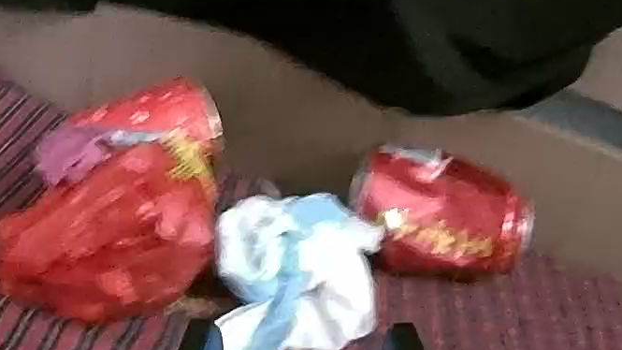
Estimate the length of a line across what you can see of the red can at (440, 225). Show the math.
Physical span ≈ 7.5 cm
Endpoints: (437, 273), (445, 153)
Span in pixels = √((445 − 437)² + (273 − 153)²) = 120 px
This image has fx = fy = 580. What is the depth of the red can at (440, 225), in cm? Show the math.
Depth = focal length × physical span ÷ span in pixels = 580 × 7.5 ÷ 120 = 36.2 cm
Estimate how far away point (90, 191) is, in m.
0.224
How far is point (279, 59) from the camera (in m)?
0.365
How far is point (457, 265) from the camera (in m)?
0.329
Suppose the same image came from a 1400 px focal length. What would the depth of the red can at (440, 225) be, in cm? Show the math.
Depth = focal length × physical span ÷ span in pixels = 1400 × 7.5 ÷ 120 = 87.5 cm
